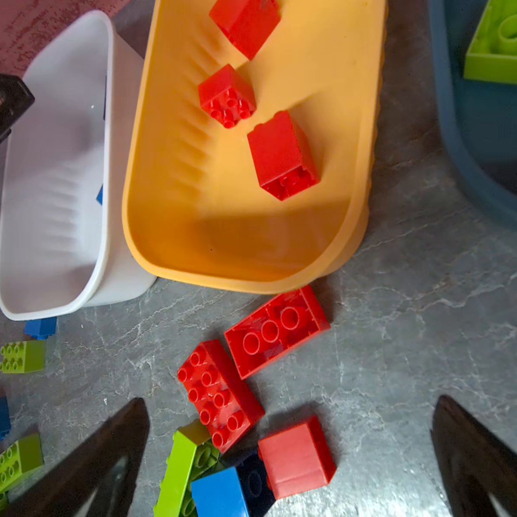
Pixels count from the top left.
(1) How close are the fingertips to the lime brick at <19, 460>, distance-wise, in cm?
Solution: 36.6
(2) What forward distance along the gripper's axis separates the fingertips from the green brick at <22, 354>, in cm?
Solution: 17.7
(3) Along the gripper's pointing direction, would the yellow tub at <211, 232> lie beyond a 6.4cm advance? True or false?
Solution: True
